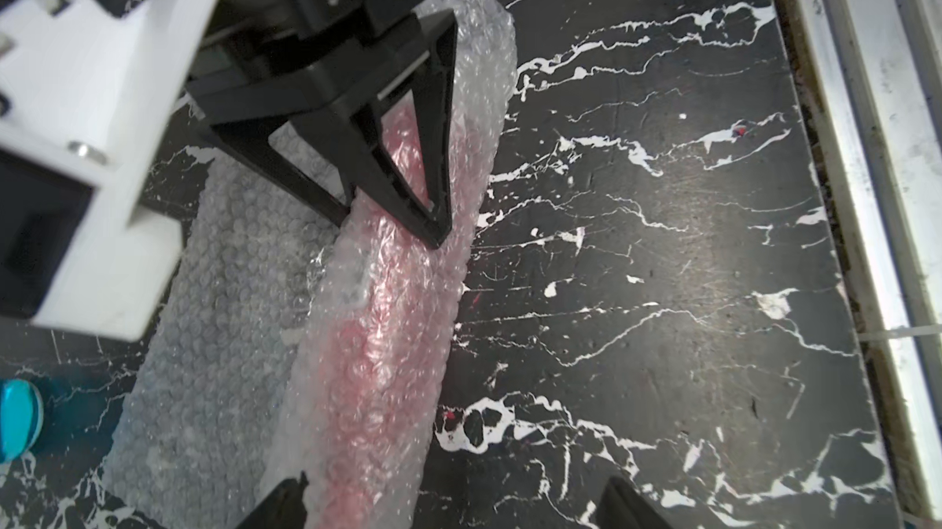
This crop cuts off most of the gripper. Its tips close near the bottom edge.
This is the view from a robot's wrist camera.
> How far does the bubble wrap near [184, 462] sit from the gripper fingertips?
226 millimetres.
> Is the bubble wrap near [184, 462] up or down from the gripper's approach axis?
Down.
